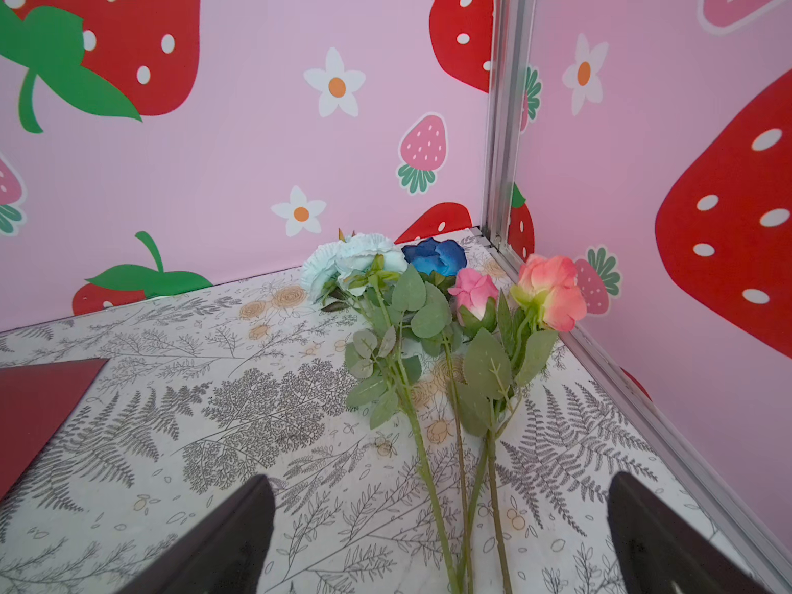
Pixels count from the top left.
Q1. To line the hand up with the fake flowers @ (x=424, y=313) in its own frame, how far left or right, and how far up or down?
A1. To line the gripper up with the fake flowers @ (x=424, y=313) in its own frame, it should move 14 millimeters to the left and 74 millimeters down.

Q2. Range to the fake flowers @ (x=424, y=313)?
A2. The fake flowers @ (x=424, y=313) have a depth from the camera of 332 millimeters.

